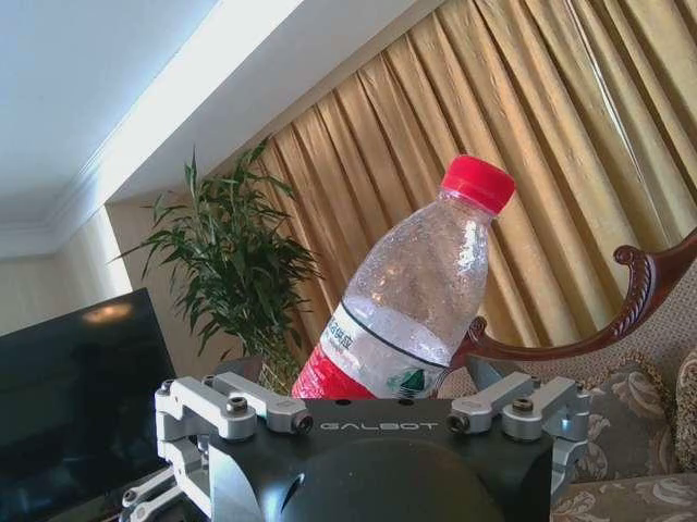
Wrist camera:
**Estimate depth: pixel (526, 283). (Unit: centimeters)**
The camera is 203.0 centimeters from pixel (526, 283).

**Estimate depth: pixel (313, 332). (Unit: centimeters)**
The camera is 276.9 centimeters from pixel (313, 332).

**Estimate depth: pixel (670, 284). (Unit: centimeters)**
The camera is 129.7 centimeters from pixel (670, 284).

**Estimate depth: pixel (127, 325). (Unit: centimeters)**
The camera is 223.1 centimeters from pixel (127, 325).

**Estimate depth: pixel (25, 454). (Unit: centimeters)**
The camera is 182.1 centimeters from pixel (25, 454).

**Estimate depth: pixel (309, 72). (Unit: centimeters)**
The camera is 211.3 centimeters from pixel (309, 72).

